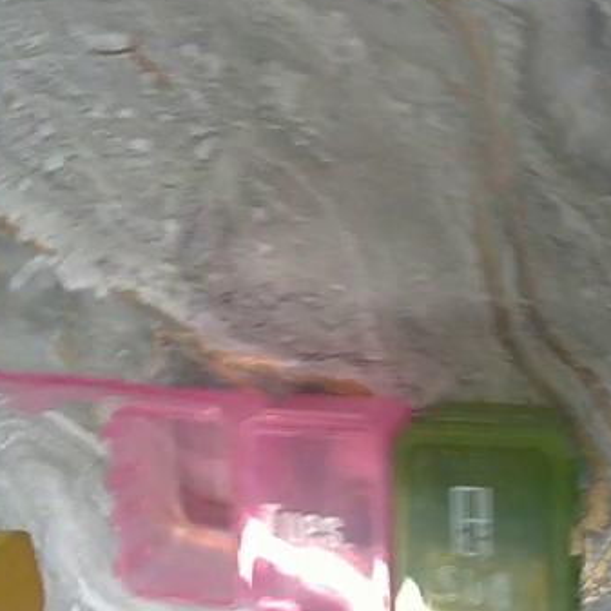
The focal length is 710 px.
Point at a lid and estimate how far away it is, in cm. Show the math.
Pixel: (483, 472)
Opposite edges: (396, 538), (568, 538)
Apparent size = 568 − 396 = 172 px
Real size ≈ 2.8 cm
Distance from the camera = focal length × real size / apparent size = 710 × 2.8 / 172 = 11.6 cm
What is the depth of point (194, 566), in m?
0.159
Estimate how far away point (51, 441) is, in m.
0.168
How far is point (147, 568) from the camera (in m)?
0.163
